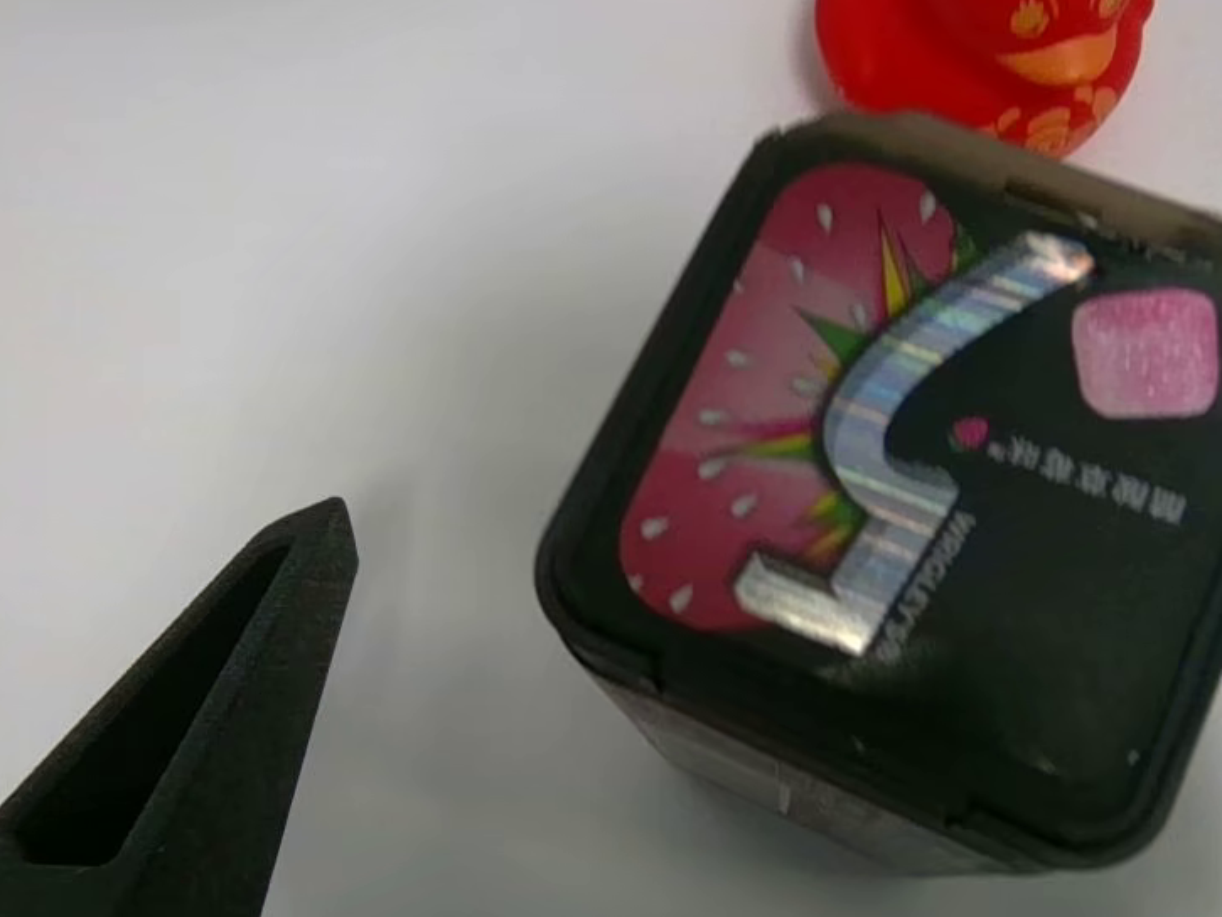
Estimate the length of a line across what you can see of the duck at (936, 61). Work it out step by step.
Actual size: about 4.3 cm
Endpoints: (821, 61), (1138, 61)
Size in pixels = 1138 - 821 = 317 px
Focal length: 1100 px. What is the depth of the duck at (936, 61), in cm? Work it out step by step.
Distance = focal length * actual size / size in pixels = 1100 * 4.3 / 317 = 14.9 cm
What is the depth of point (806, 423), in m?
0.071
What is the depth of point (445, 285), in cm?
17.0
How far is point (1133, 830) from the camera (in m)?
0.064
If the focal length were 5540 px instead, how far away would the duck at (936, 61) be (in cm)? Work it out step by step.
Distance = focal length * actual size / size in pixels = 5540 * 4.3 / 317 = 75.1 cm
